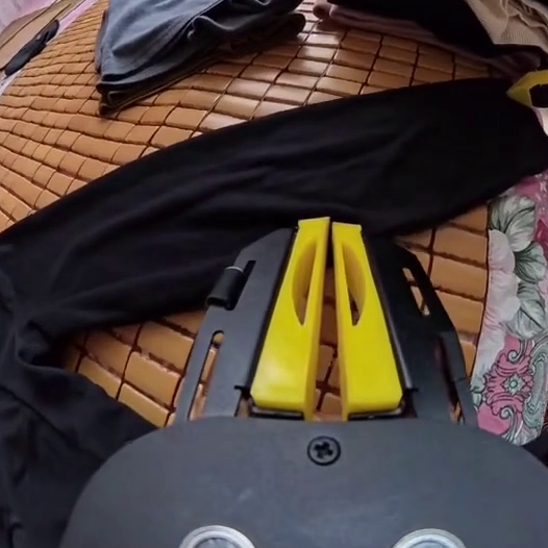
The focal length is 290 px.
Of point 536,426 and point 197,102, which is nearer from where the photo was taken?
point 536,426

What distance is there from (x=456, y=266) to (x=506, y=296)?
0.149 feet

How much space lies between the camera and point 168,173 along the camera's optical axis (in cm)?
22.9

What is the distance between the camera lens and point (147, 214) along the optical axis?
21.8 centimetres

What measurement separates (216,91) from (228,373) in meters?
0.278

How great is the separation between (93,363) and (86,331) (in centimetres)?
2.4

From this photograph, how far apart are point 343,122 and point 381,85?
68 millimetres

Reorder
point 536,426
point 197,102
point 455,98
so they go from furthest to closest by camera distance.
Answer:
point 197,102, point 455,98, point 536,426

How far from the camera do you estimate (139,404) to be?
0.189m

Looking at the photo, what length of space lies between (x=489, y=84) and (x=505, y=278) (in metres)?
0.201

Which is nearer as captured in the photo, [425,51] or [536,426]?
[536,426]

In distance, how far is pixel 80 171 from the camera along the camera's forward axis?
267mm

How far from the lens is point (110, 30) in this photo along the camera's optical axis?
27.5 centimetres

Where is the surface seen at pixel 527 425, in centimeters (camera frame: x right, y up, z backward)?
(16.9, -12.0, -14.4)

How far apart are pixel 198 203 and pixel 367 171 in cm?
12.8

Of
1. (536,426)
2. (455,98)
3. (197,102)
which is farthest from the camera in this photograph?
(197,102)

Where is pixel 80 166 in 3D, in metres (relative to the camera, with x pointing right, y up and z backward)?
(-0.213, 0.102, -0.270)

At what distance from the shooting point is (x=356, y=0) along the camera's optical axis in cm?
21.0

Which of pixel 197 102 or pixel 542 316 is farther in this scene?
pixel 197 102

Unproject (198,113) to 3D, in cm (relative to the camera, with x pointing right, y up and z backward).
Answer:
(-7.8, 14.7, -24.9)

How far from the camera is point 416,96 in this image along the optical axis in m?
0.204

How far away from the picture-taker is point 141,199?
0.227 m

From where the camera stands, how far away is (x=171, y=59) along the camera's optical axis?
10.23 inches
